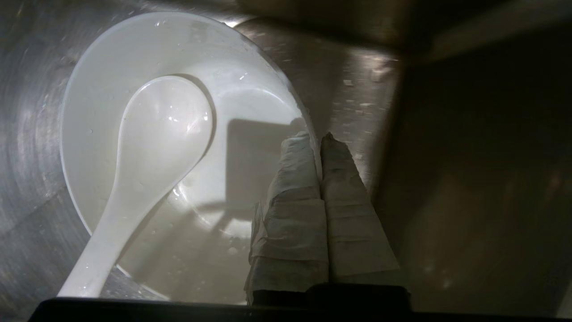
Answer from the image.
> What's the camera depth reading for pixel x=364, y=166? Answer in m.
about 0.316m
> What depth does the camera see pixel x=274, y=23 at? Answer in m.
about 0.291m
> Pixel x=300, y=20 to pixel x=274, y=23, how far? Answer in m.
about 0.027m
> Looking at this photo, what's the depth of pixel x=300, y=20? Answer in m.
about 0.285m
